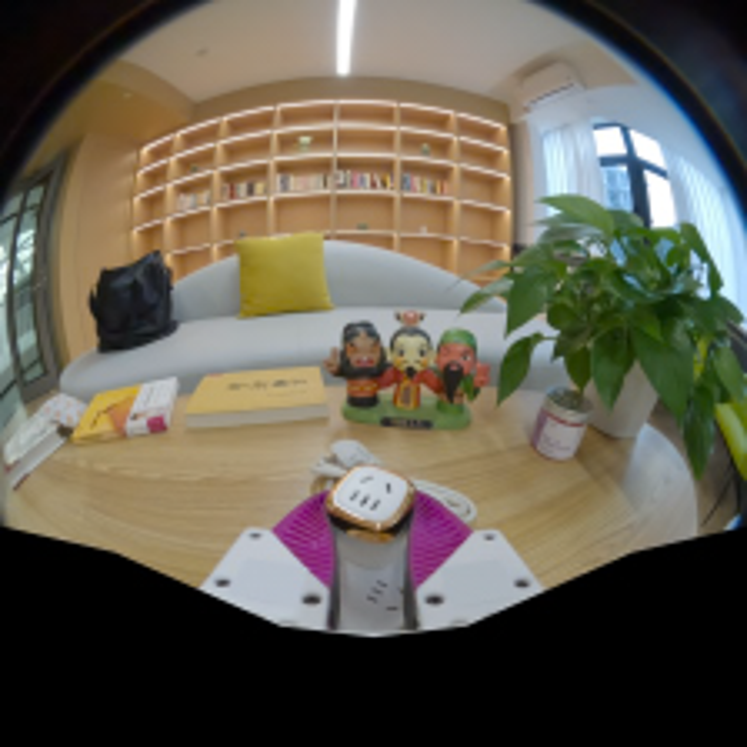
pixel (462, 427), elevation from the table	0.0 centimetres
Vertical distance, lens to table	21.6 centimetres
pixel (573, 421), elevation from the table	5.7 centimetres
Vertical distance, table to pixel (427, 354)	9.2 centimetres
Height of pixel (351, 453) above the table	3.4 centimetres
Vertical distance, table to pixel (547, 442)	2.2 centimetres
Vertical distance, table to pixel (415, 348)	10.0 centimetres
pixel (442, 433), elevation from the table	0.0 centimetres
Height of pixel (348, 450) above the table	3.4 centimetres
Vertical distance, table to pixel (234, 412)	2.0 centimetres
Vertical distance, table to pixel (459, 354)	9.7 centimetres
